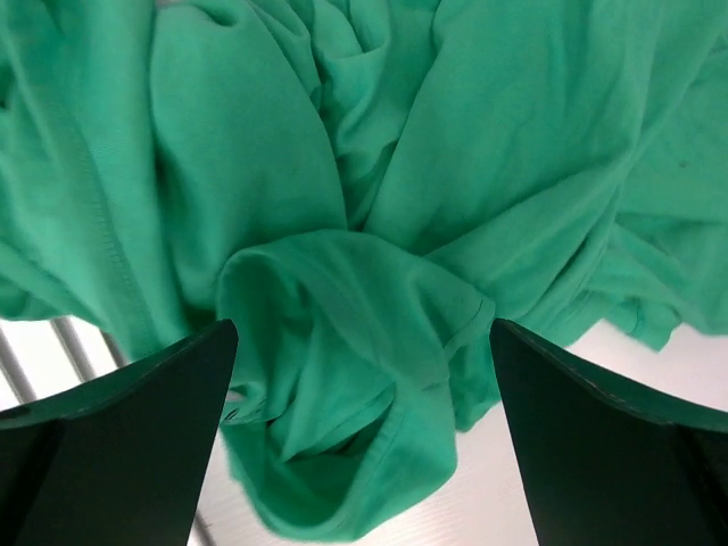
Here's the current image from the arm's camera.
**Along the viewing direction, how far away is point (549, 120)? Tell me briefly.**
The depth is 7.4 inches.

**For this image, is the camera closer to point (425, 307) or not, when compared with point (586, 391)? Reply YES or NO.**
NO

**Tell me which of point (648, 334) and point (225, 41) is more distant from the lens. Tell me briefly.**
That would be point (648, 334).

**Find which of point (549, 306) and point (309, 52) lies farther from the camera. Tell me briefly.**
Point (549, 306) lies farther out.

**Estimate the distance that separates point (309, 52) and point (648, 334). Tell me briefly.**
That's roughly 8.7 inches.

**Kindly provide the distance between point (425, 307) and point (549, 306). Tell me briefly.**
2.3 inches

